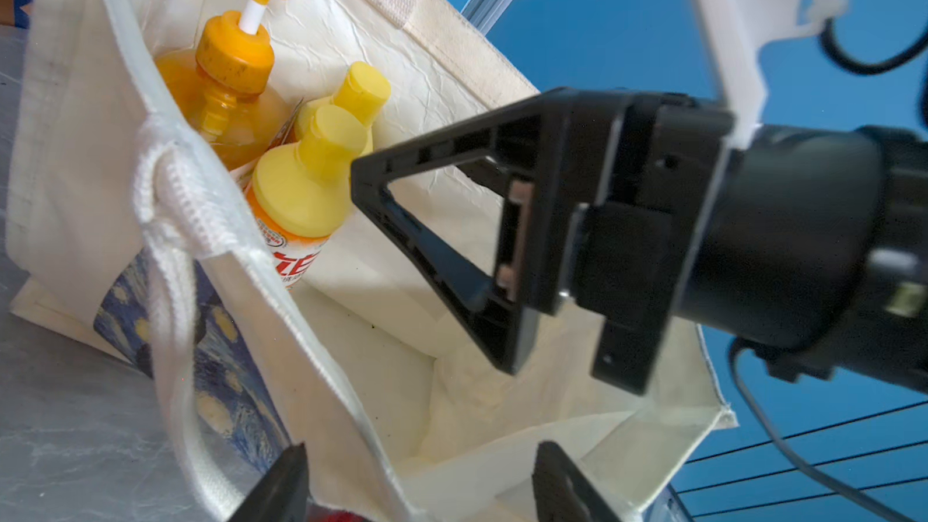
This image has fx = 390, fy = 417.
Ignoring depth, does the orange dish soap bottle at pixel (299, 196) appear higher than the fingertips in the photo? Yes
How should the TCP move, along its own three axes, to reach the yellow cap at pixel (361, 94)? Left: 1.4 in, up: 2.3 in and forward: 6.6 in
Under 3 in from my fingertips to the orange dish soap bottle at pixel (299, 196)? No
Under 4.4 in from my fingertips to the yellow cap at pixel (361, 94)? No
